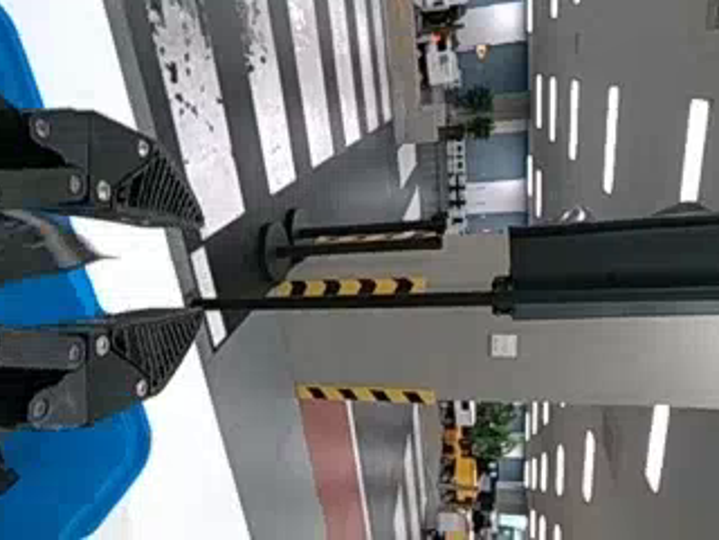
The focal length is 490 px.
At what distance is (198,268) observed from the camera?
1.911m

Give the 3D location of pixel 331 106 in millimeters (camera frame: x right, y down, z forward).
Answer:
(-213, -1222, 3634)

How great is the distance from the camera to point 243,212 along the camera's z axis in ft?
7.502

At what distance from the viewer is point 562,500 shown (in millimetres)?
8720

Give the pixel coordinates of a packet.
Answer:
(25,248)

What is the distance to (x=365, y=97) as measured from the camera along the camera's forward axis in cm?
474.1

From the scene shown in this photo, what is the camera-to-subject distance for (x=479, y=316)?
2.423m

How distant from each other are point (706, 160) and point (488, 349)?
96.49 inches

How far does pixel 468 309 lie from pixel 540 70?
10.277 meters

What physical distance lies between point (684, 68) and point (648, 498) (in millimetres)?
4010

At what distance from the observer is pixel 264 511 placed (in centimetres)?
239.4

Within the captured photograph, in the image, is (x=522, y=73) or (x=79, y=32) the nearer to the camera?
(x=79, y=32)

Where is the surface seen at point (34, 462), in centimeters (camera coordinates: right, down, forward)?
(-22.6, 13.4, 33.4)

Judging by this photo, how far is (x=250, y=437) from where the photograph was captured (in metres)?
2.271

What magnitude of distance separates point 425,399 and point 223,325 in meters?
1.222

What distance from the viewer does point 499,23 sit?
12246 millimetres

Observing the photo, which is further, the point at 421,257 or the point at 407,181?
the point at 407,181

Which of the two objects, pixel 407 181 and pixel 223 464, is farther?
pixel 407 181
